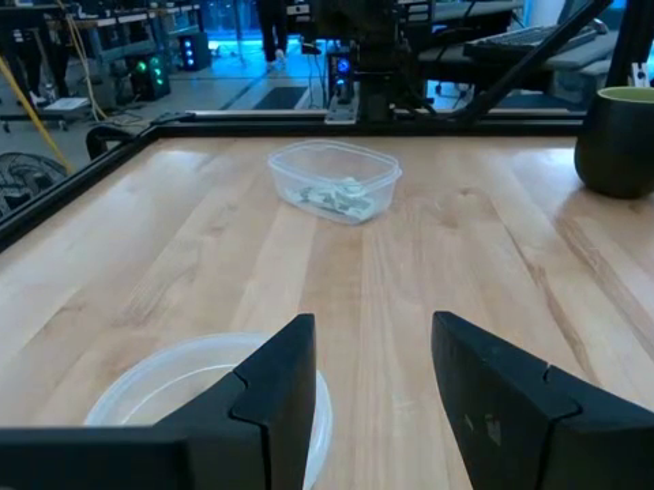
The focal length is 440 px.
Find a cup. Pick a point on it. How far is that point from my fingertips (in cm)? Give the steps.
Where the fingertips would meet: at (371, 326), depth ≈ 11.0 cm
Cup: at (634, 140), depth ≈ 44.6 cm
Ahead = object depth − fingertip depth = 44.6 − 11.0 = 33.6 cm
Right of the fingertips ≈ 30.0 cm
Down from the fingertips ≈ -13.0 cm
Straight-line distance = √(ahead² + right² + down²) = √(33.6² + 30.0² + (-13.0)²) = 46.9 cm
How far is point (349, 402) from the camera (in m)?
0.254
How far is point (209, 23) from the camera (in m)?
5.859
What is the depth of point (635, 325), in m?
0.302
